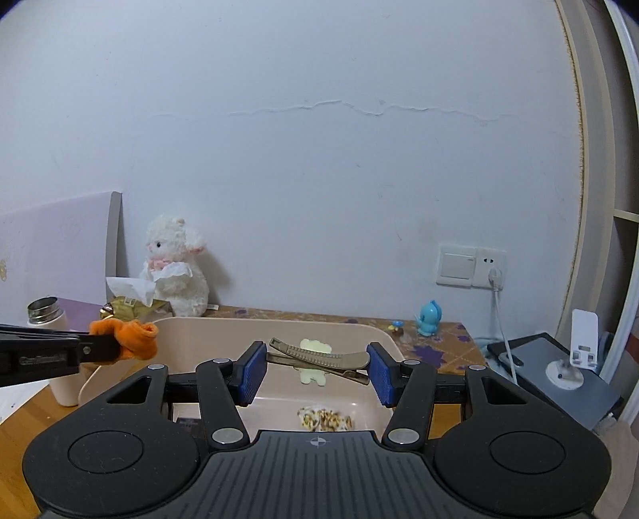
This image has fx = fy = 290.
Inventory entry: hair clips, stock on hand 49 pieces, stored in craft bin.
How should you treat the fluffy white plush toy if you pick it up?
Grip it gently and keep it clean
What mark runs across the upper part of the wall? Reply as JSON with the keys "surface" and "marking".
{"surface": "wall", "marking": "thin, roughly horizontal crack"}
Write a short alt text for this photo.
Gripper holding a hair clip over a bin
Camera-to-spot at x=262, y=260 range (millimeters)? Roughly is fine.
Approx. 667 mm.
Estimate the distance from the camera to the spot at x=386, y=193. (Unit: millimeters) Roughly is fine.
Approx. 590 mm.
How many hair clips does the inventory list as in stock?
49 pieces
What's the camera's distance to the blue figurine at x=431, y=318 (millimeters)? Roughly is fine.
Approx. 568 mm.
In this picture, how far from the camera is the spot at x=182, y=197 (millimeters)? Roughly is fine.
Approx. 643 mm.
